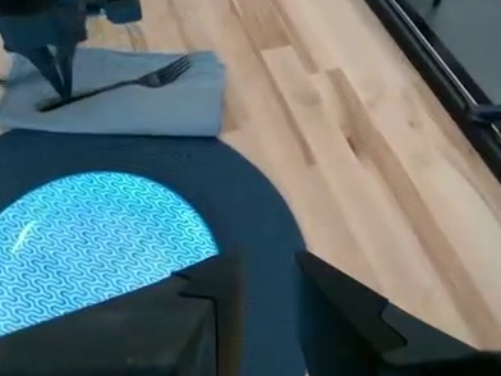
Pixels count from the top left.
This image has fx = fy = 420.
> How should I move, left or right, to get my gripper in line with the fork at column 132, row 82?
left
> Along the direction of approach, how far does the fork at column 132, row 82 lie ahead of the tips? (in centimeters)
39.0cm
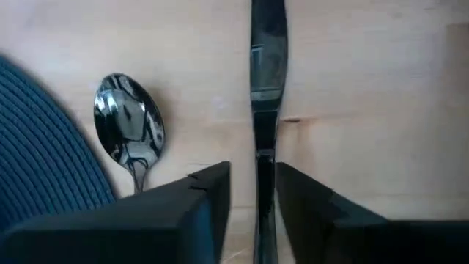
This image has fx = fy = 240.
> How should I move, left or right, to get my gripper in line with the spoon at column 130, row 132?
left
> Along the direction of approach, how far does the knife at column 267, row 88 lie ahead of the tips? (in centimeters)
2.7cm
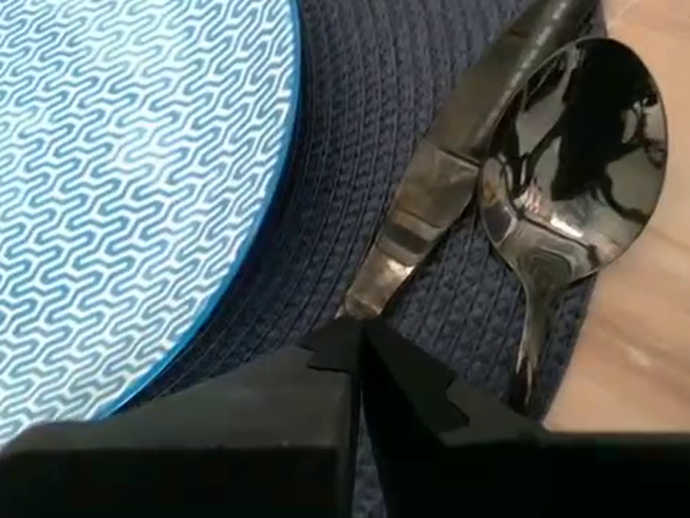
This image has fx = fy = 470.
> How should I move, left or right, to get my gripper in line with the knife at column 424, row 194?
right
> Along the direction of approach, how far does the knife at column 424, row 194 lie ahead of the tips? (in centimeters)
2.5cm
